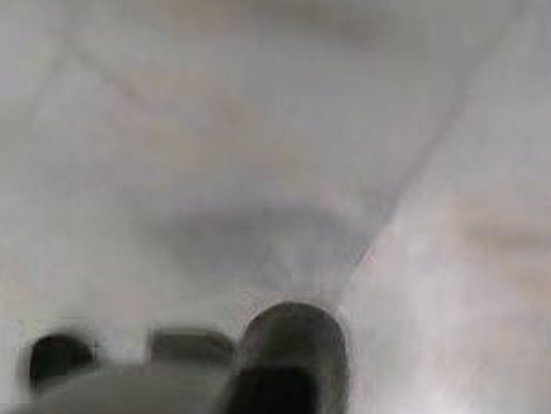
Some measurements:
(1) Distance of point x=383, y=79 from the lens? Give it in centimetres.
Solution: 61.4
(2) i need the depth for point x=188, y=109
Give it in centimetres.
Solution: 63.0
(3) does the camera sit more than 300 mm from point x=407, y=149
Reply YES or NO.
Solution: YES.
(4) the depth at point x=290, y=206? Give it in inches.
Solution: 24.0
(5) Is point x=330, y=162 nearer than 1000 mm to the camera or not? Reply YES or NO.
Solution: YES.
